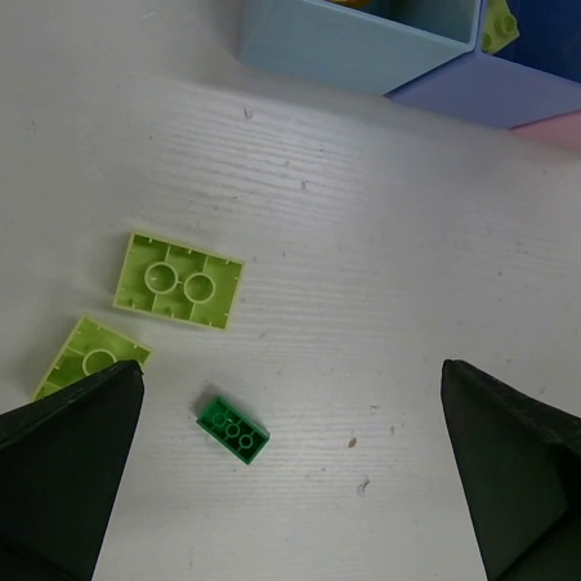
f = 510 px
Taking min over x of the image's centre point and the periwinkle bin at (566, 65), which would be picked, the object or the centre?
The centre.
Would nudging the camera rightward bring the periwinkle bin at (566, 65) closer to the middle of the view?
Yes.
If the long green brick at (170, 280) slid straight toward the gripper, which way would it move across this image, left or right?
Right.
